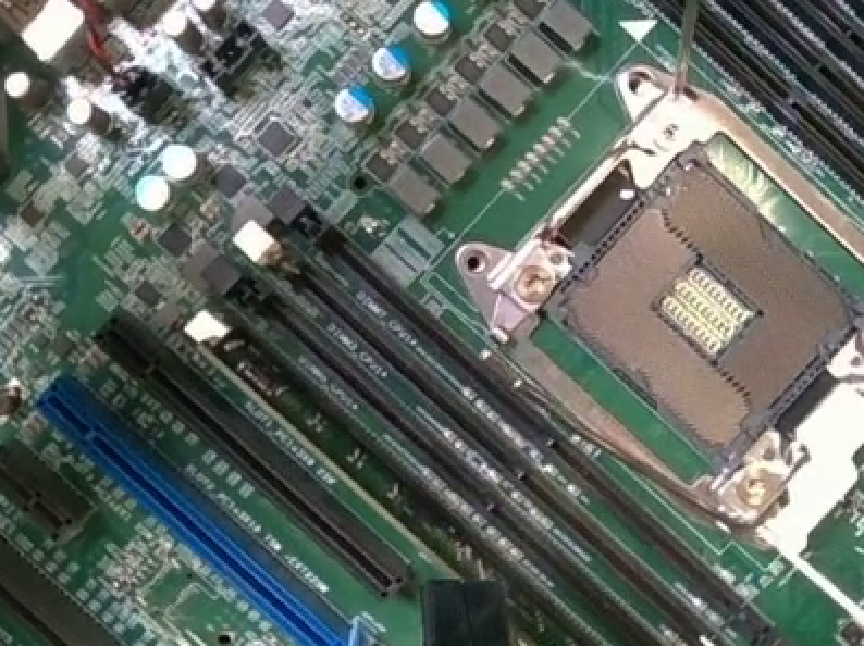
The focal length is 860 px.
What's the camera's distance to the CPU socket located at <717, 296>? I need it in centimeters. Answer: About 20.1 cm.
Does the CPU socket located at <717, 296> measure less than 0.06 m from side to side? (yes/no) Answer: No.
